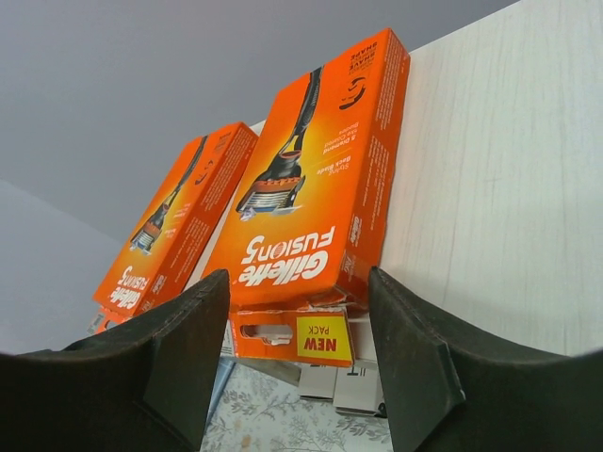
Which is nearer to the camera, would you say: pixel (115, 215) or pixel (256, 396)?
Pixel (256, 396)

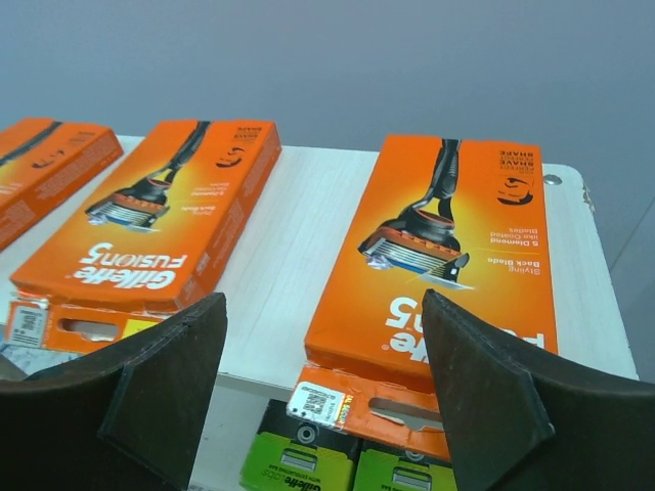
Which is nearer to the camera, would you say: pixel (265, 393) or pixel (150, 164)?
Pixel (265, 393)

